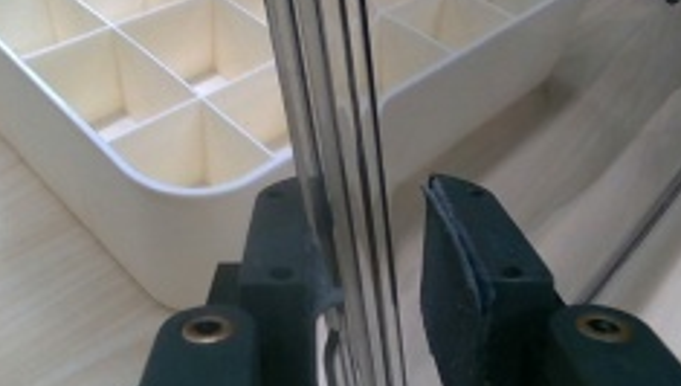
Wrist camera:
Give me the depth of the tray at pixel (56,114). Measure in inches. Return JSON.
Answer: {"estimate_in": 8.1}
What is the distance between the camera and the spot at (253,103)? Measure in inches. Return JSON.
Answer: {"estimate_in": 10.9}
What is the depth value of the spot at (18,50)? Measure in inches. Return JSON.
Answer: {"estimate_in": 12.2}
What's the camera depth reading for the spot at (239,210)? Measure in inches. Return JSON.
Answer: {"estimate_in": 7.5}
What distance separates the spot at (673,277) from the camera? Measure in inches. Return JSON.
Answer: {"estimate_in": 11.5}
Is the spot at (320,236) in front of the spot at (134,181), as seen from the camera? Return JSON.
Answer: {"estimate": true}
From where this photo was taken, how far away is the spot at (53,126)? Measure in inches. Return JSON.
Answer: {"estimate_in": 8.4}
